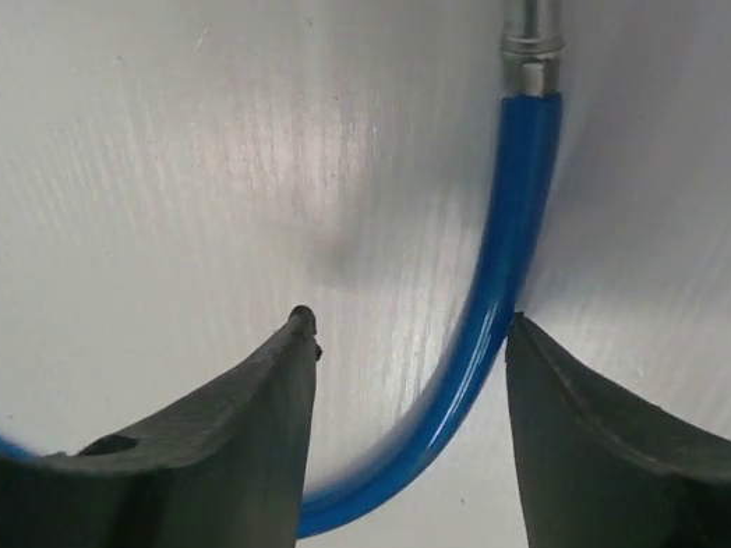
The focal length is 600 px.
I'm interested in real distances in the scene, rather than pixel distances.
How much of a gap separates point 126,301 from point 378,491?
10.4cm

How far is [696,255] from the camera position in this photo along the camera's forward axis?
126 mm

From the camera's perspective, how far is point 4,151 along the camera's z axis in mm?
163

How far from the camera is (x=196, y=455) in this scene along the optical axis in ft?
0.233

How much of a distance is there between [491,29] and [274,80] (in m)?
0.047

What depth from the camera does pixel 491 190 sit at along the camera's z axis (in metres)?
0.130

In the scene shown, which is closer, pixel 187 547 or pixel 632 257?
pixel 187 547

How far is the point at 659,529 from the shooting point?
2.18 inches

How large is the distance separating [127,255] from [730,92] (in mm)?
154

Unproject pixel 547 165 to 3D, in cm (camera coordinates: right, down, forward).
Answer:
(3.8, -2.3, 12.1)

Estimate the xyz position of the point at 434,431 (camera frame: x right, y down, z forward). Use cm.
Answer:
(2.1, 4.8, 18.2)

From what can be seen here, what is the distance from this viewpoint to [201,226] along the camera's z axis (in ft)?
0.526

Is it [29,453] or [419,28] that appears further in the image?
[29,453]

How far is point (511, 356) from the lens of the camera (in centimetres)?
13.8

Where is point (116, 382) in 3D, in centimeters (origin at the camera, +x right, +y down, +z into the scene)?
(-8.5, 3.7, 21.5)

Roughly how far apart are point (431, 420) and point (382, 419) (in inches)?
0.66

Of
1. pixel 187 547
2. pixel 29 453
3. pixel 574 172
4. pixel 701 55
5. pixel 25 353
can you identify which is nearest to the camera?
pixel 187 547

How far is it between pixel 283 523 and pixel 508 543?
0.437ft

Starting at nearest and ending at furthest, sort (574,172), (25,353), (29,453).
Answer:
(574,172), (25,353), (29,453)

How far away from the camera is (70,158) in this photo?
15.8cm

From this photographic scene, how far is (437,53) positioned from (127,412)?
17.4 centimetres

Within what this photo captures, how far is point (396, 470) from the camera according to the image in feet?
0.658
